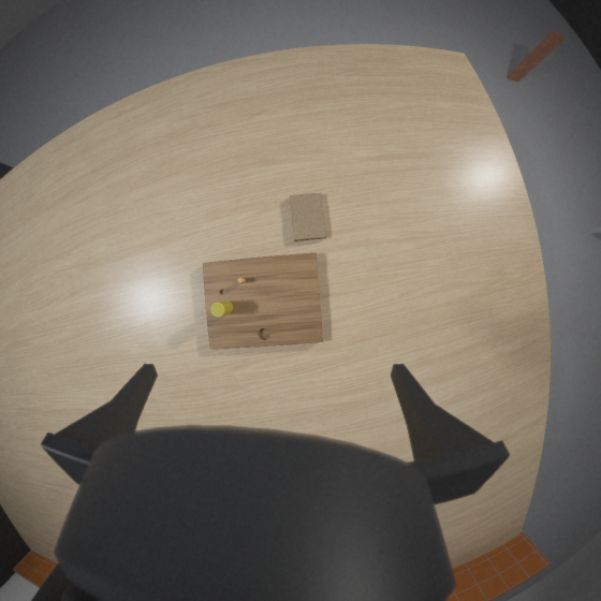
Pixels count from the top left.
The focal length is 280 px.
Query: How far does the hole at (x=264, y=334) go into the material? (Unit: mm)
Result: around 6 mm
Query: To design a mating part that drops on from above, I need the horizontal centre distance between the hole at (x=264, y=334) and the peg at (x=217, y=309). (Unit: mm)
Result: around 60 mm
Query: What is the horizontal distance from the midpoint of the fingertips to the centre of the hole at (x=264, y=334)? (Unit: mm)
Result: around 42 mm
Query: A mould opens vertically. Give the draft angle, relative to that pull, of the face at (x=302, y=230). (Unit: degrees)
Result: around 90°
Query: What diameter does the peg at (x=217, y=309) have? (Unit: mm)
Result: around 17 mm
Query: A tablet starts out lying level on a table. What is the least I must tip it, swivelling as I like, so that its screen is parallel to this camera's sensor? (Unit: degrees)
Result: around 2°
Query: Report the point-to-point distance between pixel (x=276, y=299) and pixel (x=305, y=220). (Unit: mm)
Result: around 111 mm
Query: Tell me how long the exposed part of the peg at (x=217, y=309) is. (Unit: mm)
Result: around 43 mm
